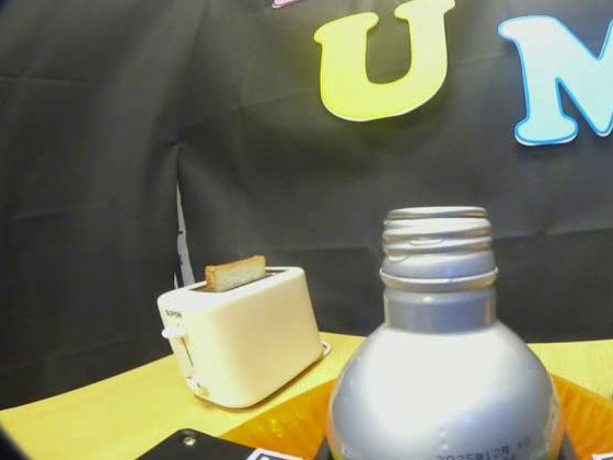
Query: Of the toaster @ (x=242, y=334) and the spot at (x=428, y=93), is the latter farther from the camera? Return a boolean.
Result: True
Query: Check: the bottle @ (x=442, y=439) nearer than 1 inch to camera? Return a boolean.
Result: False
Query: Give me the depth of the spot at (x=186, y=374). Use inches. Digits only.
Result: 17.2
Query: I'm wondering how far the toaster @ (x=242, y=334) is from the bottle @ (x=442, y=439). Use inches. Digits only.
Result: 15.6
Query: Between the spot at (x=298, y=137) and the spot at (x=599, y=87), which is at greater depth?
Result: spot at (x=298, y=137)
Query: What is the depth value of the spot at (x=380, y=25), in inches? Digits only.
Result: 26.0
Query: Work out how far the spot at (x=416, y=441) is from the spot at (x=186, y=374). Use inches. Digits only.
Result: 17.8
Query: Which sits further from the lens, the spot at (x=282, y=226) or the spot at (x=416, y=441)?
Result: spot at (x=282, y=226)
